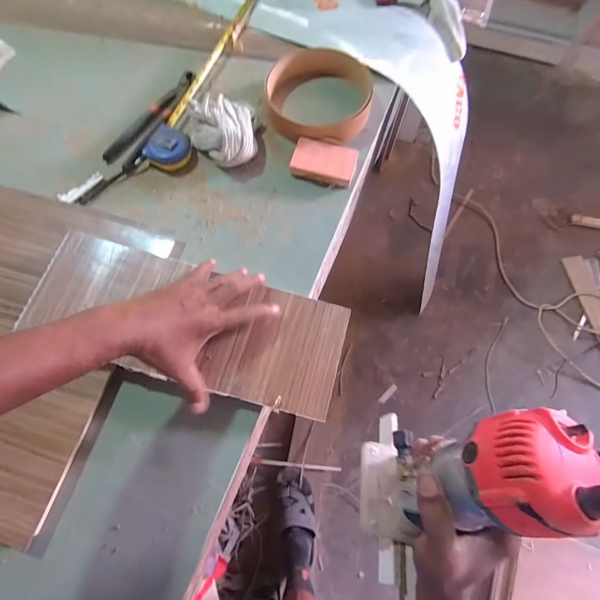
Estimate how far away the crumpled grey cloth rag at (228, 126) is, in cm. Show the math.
Endpoints: (223, 94), (223, 168)
Physical span ≈ 12.1 cm
Span in pixels = 168 - 94 = 74 px
Focal length ≈ 340 px
Distance from the camera = focal length * physical span / span in pixels = 340 * 12.1 / 74 = 55.6 cm
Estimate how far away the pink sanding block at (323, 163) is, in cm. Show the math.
Endpoints: (292, 155), (355, 170)
Physical span ≈ 10.5 cm
Span in pixels = sqrt((355 - 292)^2 + (170 - 155)^2) = 65 px
Distance from the camera = focal length * physical span / span in pixels = 340 * 10.5 / 65 = 54.9 cm
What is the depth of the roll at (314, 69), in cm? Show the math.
Endpoints: (264, 94), (373, 94)
Physical span ≈ 18.5 cm
Span in pixels = 373 - 264 = 109 px
Distance from the camera = focal length * physical span / span in pixels = 340 * 18.5 / 109 = 57.7 cm
